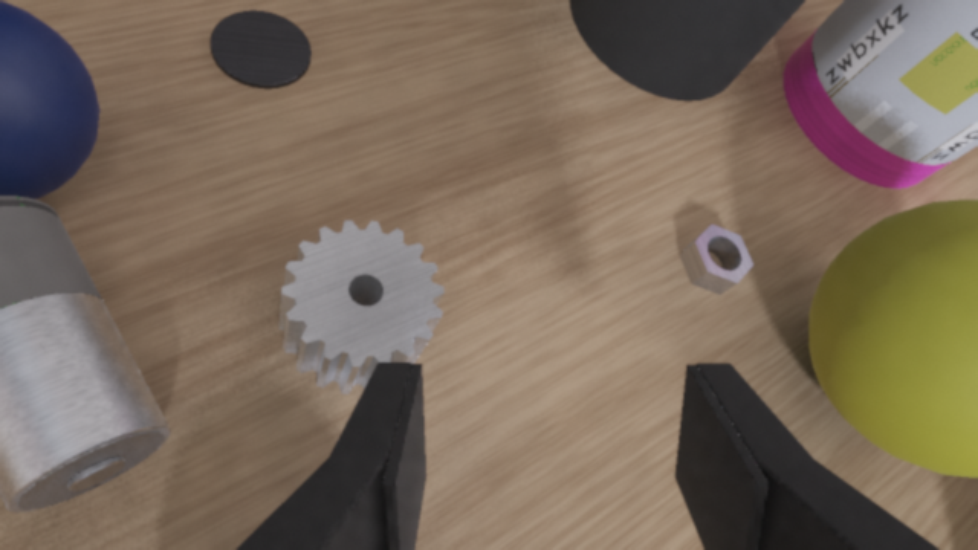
Question: Side offset from my fingertips to the ball at (905, 335)? (in meters)
Answer: right: 0.077 m

Question: left shift needed to align gripper with the battery at (61, 370)?
Answer: yes

Question: Are you pointing at the gear at (352, 324) closely enough that the miss is under 0.022 m?
Answer: no

